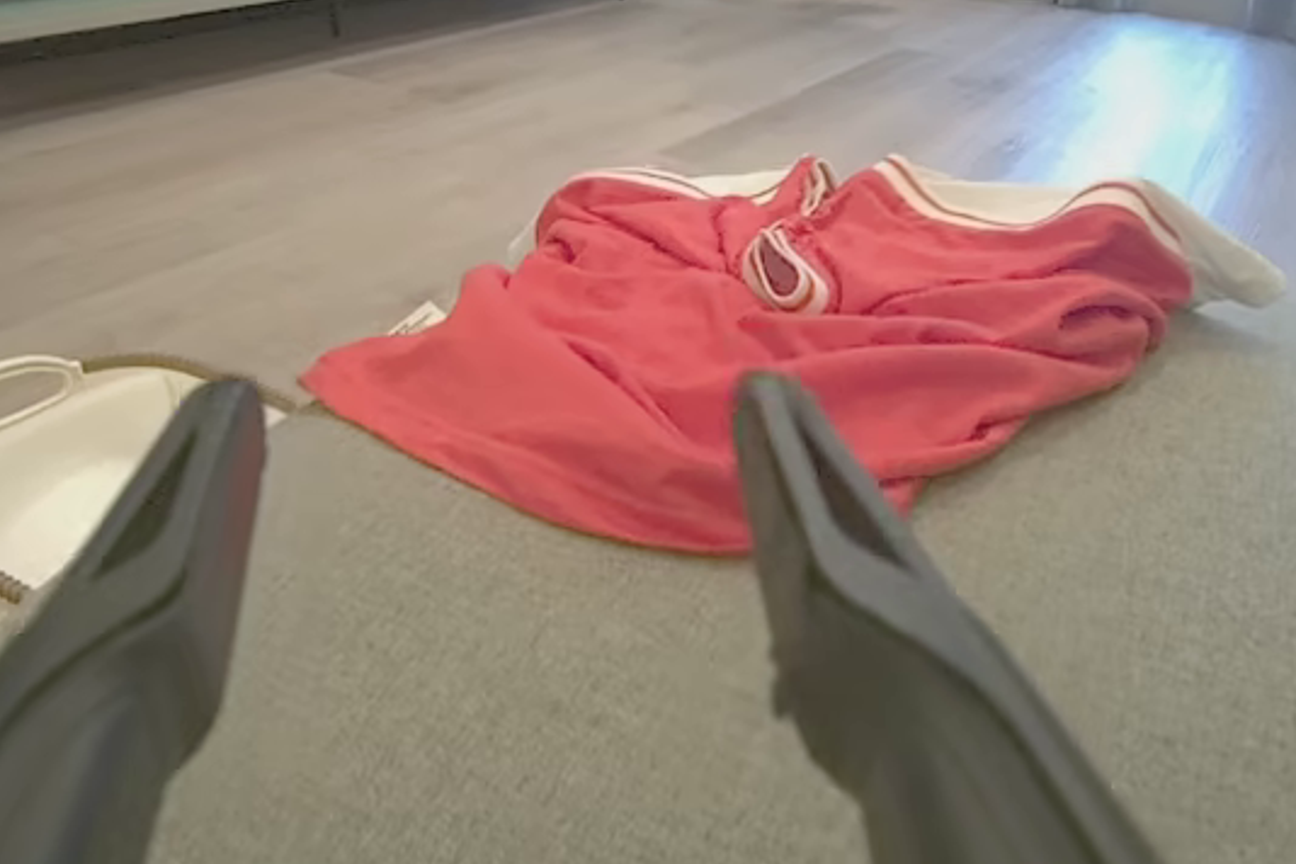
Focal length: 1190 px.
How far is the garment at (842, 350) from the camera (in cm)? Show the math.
Real size ≈ 29.2 cm
Opposite edges: (309, 386), (1164, 329)
Size in pixels = √((1164 − 309)² + (386 − 329)²) = 857 px
Depth = focal length × real size ÷ size in pixels = 1190 × 29.2 ÷ 857 = 40.5 cm
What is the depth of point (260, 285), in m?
1.37
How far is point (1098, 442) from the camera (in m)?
0.36
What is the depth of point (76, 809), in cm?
6.7
